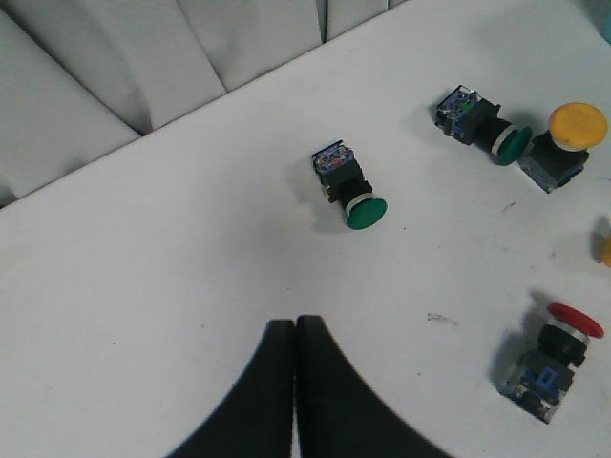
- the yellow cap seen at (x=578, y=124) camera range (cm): 34.6
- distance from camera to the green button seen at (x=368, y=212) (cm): 40.1
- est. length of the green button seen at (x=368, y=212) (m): 0.038
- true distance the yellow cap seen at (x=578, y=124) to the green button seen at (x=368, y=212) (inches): 6.7
